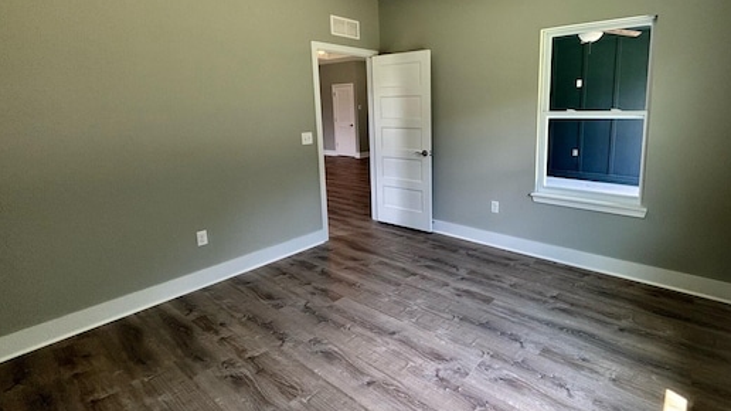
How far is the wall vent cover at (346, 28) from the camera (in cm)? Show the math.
Edge pixels: (329, 24), (360, 30)
True span ≈ 34.0 cm
Apparent span = √((360 − 329)² + (30 − 24)²) = 32 px
Focal length ≈ 360 px
Depth = focal length × true span / apparent span = 360 × 34.0 / 32 = 382.5 cm
